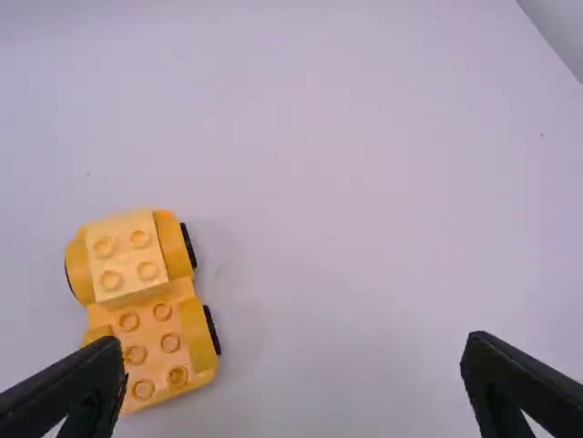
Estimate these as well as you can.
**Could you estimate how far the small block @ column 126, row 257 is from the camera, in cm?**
16.5 centimetres.

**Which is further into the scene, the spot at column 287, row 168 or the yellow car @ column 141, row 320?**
The spot at column 287, row 168.

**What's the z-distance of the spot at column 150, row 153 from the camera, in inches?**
9.1 inches.

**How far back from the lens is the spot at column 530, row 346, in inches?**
8.8 inches.

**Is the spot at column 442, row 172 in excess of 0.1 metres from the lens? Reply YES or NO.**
YES.

